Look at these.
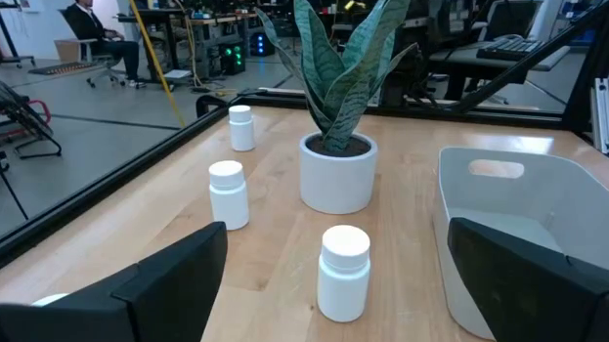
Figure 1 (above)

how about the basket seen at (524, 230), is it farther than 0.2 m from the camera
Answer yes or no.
yes
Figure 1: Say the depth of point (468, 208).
0.39 m
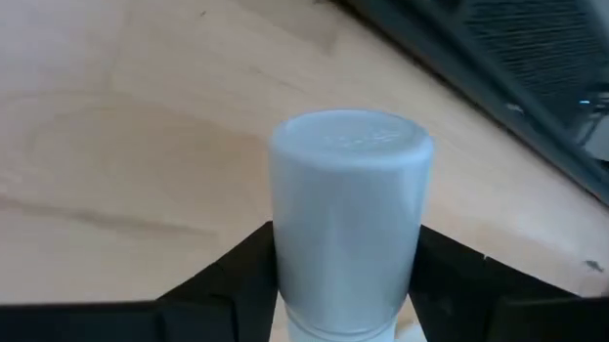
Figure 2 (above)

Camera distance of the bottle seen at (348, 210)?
0.07 m
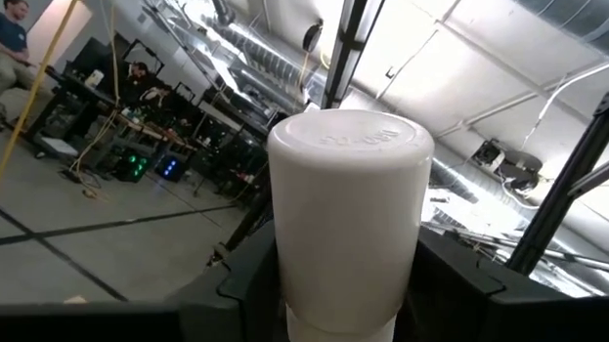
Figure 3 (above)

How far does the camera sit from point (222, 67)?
5.09 m
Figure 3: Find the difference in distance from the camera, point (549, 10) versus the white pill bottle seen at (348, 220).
1.45 m
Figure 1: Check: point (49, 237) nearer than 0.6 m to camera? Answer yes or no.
yes
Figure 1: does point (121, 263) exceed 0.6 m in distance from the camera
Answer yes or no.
no
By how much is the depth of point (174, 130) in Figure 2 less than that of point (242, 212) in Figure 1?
0.23 m
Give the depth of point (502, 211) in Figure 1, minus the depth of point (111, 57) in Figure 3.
-3.51 m
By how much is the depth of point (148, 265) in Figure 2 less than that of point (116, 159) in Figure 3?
4.38 m
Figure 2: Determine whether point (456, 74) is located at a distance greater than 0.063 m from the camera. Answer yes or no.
yes
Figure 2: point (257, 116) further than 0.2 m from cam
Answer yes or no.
no
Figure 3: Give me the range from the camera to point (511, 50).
2.42 m
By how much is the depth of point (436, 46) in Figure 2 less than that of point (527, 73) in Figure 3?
2.37 m
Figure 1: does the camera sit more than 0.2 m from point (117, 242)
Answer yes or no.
yes
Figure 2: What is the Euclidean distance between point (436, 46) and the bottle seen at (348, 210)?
0.11 m
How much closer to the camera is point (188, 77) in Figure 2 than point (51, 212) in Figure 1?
0.24 m
